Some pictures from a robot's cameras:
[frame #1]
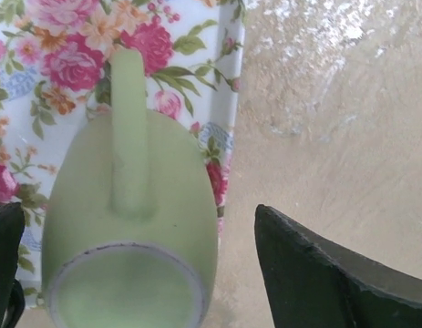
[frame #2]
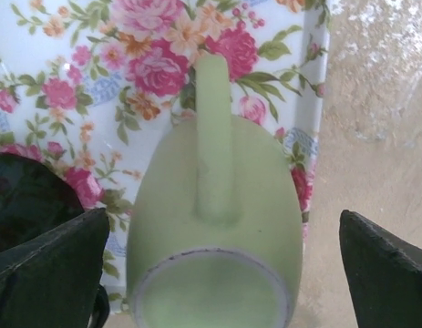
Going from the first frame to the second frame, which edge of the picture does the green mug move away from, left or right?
Left
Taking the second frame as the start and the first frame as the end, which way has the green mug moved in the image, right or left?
Left
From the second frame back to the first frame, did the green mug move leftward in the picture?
Yes
